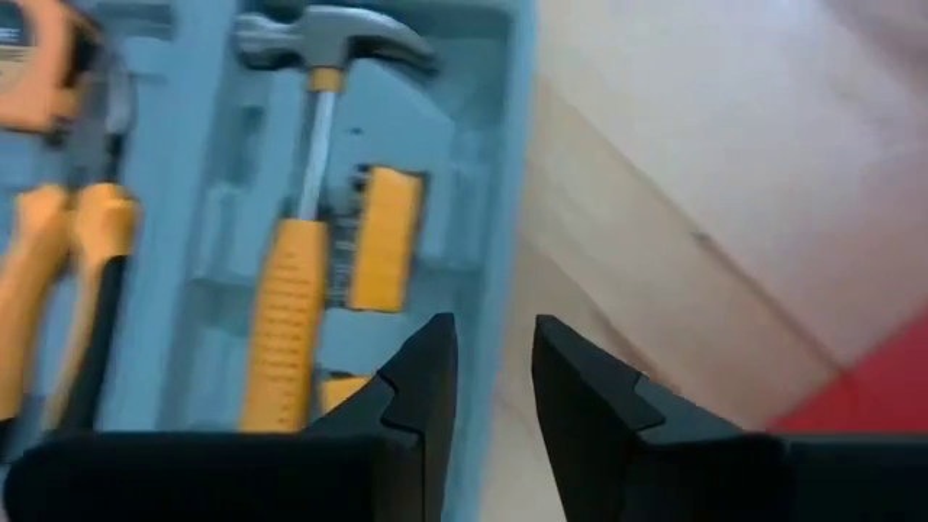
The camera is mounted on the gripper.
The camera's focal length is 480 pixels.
Operator: So is the hammer at 302,276 left of the fingers, or right of them? Reply in plain English.
Robot: I'm going with left.
Operator: How far forward must the end effector still travel before its fingertips draw even with the hammer at 302,276? Reply in plain English.
Robot: That'd be 2.2 inches.
